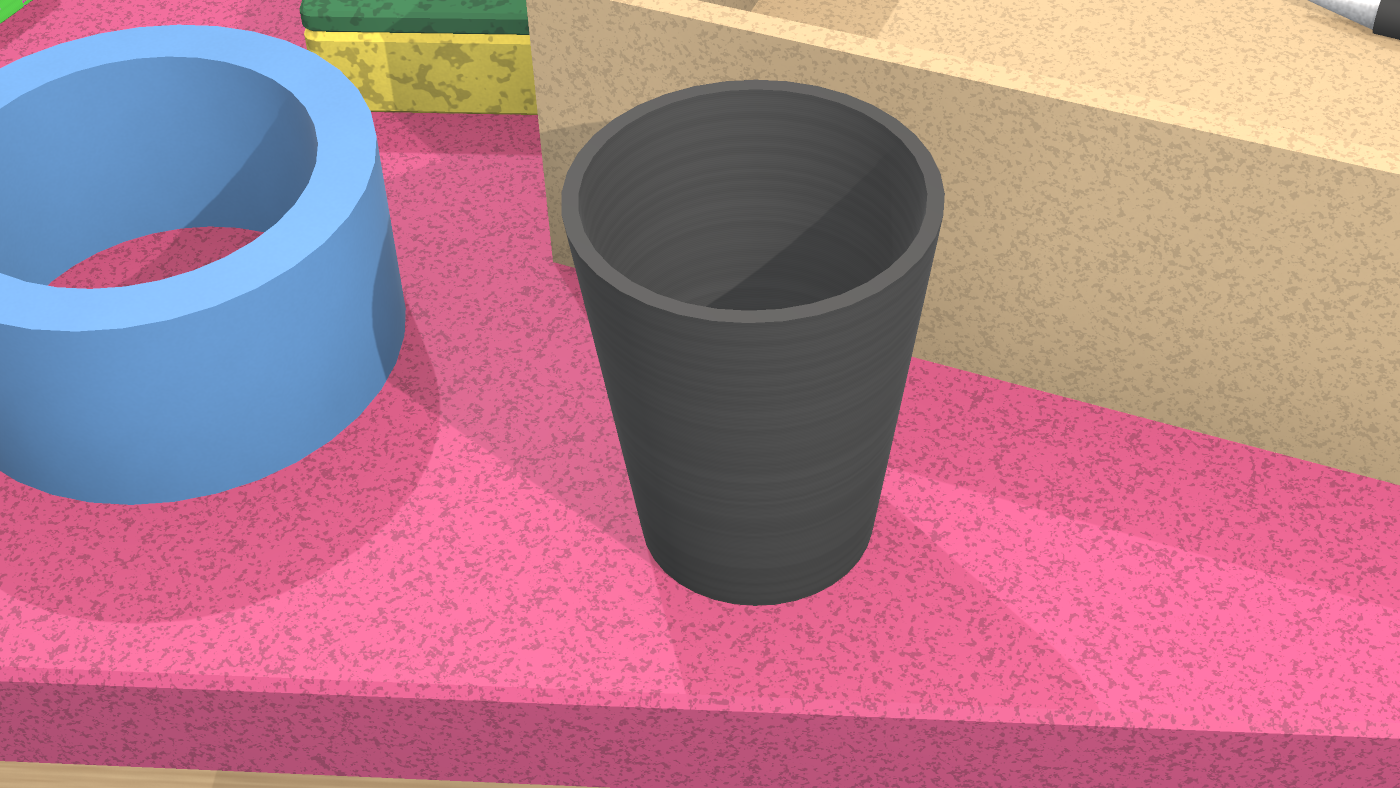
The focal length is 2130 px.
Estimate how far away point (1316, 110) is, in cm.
51.0
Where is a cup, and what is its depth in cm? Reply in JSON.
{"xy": [754, 391], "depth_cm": 35.8}
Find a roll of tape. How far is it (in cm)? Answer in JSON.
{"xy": [217, 331], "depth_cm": 40.7}
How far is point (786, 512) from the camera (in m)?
0.386
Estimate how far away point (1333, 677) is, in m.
0.393
